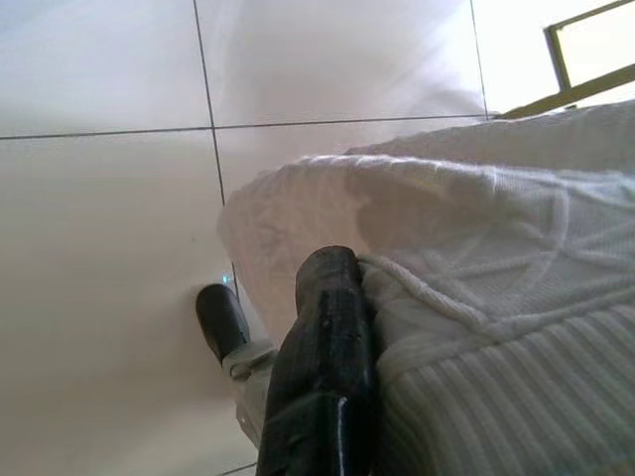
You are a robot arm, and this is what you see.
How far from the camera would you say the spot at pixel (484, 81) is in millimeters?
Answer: 816
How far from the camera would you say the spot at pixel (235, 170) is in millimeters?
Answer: 643
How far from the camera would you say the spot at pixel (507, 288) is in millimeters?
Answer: 70
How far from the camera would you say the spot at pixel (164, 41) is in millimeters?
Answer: 609
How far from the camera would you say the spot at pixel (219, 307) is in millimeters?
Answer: 604
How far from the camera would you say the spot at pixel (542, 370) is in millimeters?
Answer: 60
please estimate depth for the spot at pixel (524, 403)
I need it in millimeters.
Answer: 59
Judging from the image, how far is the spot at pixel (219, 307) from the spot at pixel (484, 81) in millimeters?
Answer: 688
